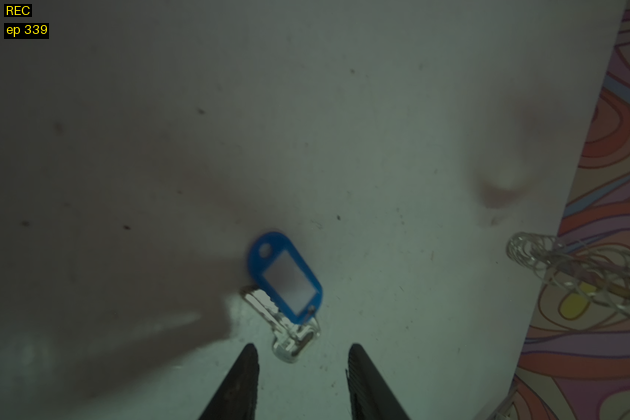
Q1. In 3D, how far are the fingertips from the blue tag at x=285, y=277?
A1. Approximately 3.4 cm

